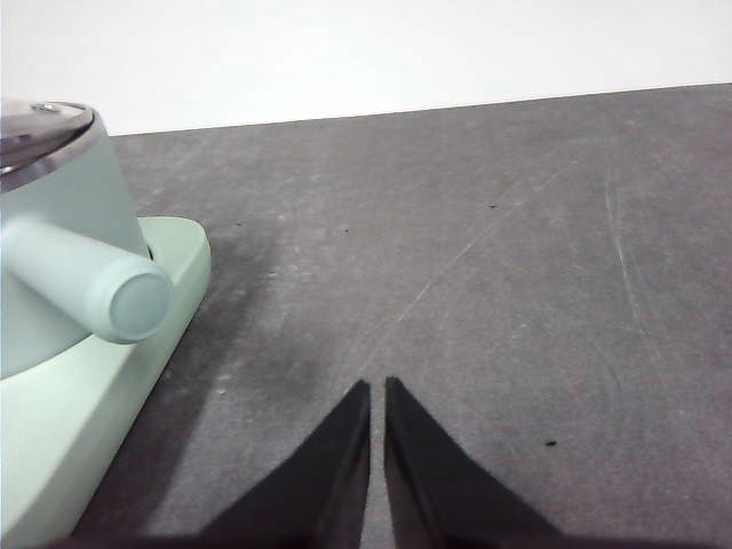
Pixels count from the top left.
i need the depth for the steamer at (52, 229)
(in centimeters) 21.1
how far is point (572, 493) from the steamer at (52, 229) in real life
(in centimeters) 24.3
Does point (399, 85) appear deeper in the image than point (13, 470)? Yes.
